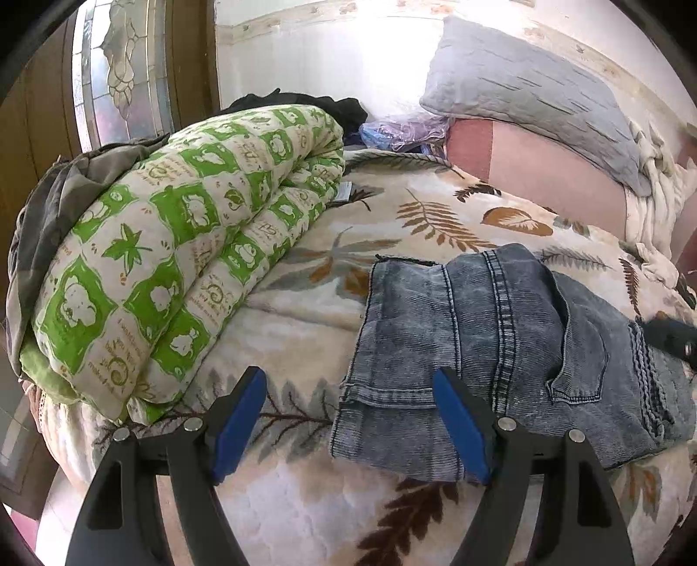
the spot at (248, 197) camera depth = 7.9 in
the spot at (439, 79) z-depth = 16.3 in
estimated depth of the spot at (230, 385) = 6.7 in
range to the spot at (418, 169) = 18.9 in
